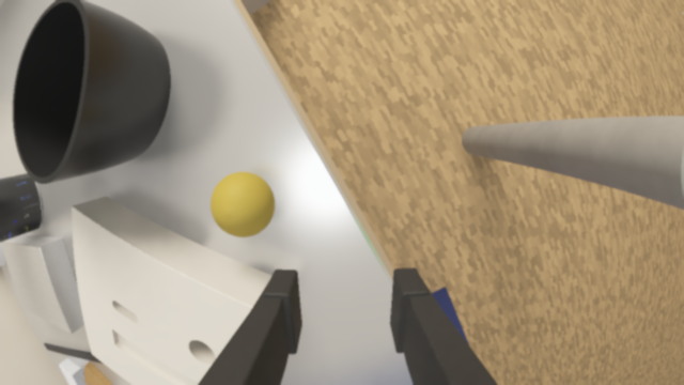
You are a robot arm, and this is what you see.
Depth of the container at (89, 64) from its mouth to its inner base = 78 mm
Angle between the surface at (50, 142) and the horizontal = 88 deg
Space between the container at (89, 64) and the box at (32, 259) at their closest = 136 mm
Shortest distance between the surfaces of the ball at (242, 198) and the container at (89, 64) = 71 mm
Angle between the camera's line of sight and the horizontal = 77 deg
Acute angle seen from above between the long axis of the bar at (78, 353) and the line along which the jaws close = 16 deg
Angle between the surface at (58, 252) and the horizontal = 90 deg
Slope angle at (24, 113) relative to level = 90 deg
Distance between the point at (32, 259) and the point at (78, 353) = 180 mm
